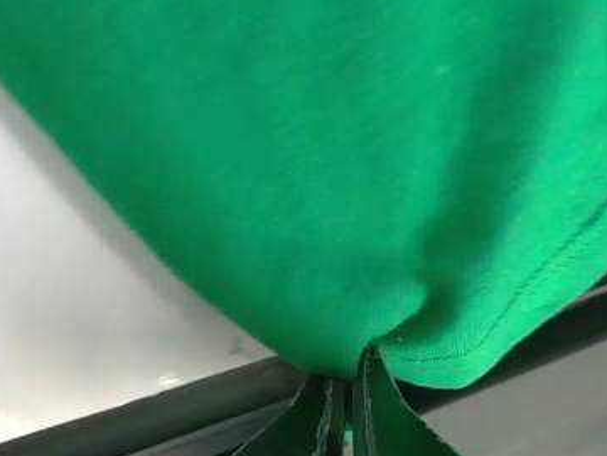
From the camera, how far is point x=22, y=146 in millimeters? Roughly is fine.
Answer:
92 mm.
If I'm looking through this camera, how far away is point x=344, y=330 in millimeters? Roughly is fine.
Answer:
129 mm.
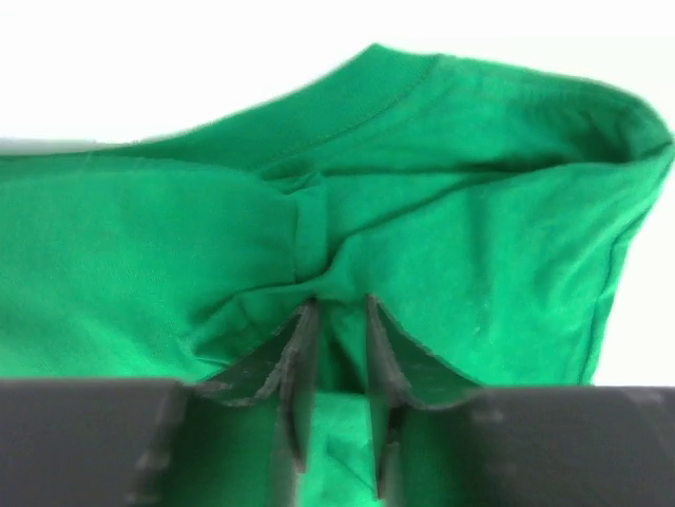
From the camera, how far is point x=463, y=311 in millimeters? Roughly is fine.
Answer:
156 mm.
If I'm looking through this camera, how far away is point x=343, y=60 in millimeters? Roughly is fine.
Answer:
128 mm.
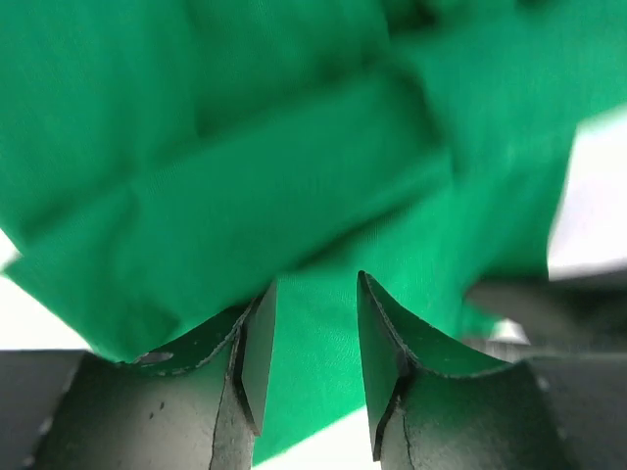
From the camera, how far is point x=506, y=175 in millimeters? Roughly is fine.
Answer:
173 mm.
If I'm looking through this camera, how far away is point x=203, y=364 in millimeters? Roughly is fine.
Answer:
66 mm.
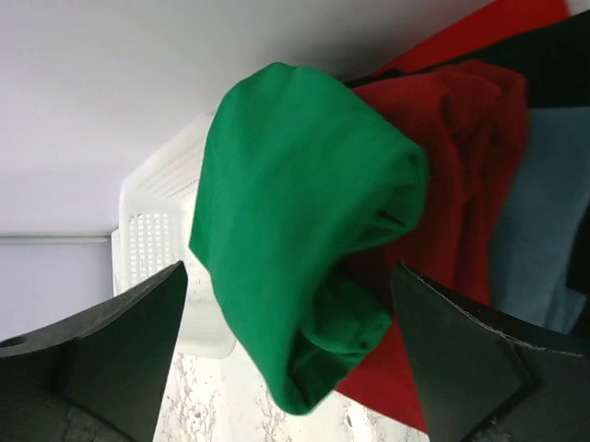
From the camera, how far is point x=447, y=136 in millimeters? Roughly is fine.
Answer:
156 mm.
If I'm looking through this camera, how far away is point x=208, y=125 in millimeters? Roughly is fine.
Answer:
396 mm.
